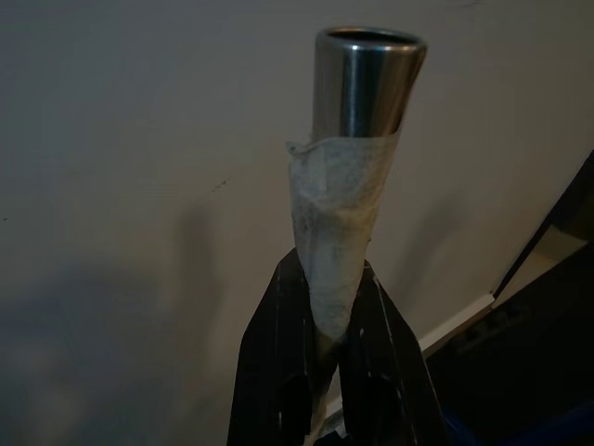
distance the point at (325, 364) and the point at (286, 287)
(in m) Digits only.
0.018
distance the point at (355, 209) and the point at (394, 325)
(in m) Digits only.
0.026
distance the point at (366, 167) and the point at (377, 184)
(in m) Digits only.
0.004
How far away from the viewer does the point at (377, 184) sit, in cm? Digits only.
6.3
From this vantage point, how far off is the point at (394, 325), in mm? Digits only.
73
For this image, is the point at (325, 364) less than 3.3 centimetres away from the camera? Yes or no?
No.
